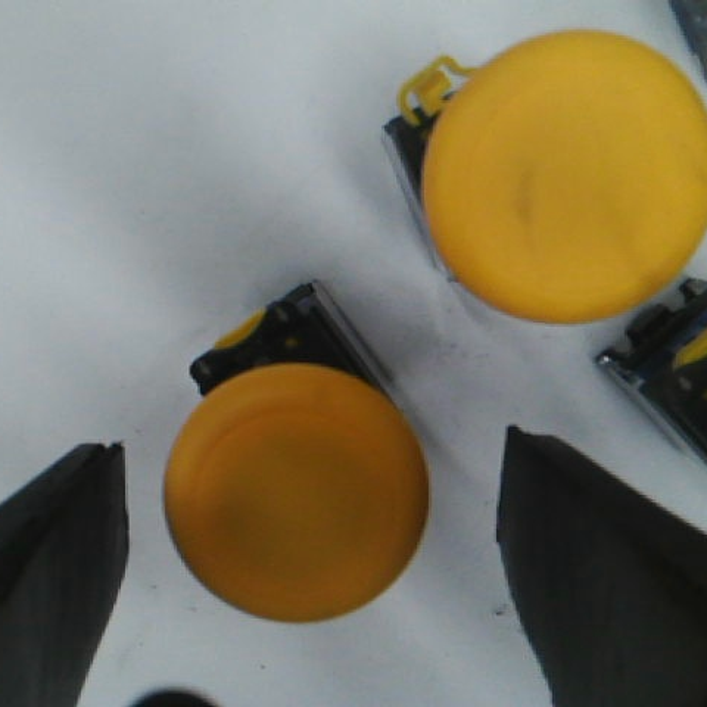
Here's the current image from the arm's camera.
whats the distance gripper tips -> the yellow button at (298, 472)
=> 0.019 m.
